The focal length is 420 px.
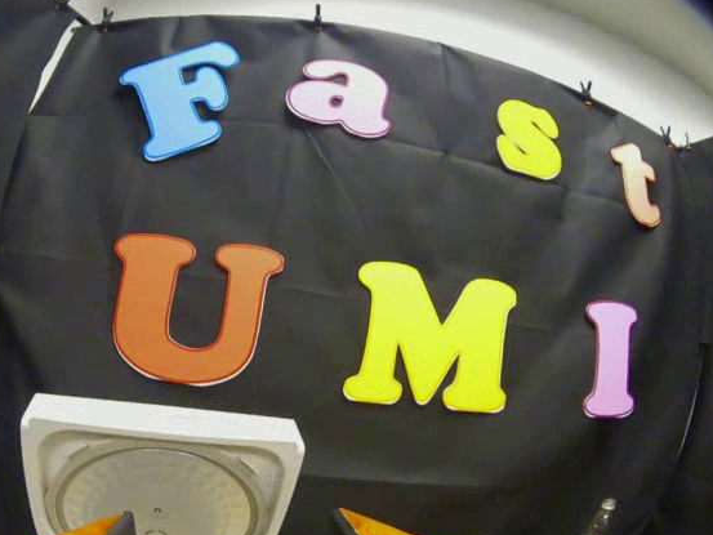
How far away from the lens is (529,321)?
83.6 centimetres

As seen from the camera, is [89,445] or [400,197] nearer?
[89,445]

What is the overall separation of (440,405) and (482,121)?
731mm

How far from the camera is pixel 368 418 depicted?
0.727 meters

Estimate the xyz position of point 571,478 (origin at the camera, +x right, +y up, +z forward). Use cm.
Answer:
(55.5, -51.1, 76.1)

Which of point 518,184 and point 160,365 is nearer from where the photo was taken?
point 160,365

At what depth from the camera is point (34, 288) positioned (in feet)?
1.968

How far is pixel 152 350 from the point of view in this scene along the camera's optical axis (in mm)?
653

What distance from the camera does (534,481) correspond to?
2.436 ft

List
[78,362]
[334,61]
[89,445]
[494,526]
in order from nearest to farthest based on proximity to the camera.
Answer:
1. [89,445]
2. [78,362]
3. [494,526]
4. [334,61]

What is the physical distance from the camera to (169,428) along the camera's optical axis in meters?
0.248

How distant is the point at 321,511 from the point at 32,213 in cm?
89.1

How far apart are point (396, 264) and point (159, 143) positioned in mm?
549

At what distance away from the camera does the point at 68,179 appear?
66.5cm

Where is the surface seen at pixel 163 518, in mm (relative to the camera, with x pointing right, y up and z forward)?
(-149, -231, 247)

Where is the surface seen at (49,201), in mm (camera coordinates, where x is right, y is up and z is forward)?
(-582, 181, 640)

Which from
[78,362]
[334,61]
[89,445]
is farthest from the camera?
[334,61]

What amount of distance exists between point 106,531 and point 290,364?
0.631 m

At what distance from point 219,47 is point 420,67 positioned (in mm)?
475

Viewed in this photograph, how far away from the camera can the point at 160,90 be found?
0.758 metres

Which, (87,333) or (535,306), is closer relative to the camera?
(87,333)

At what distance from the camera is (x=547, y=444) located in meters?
0.763

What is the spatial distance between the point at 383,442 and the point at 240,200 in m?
0.595
